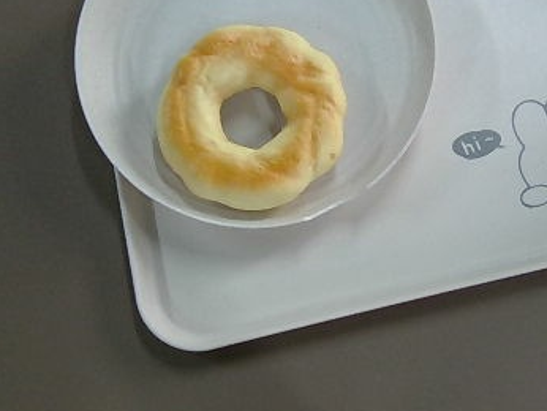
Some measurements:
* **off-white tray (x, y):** (511,239)
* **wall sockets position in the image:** no wall sockets visible
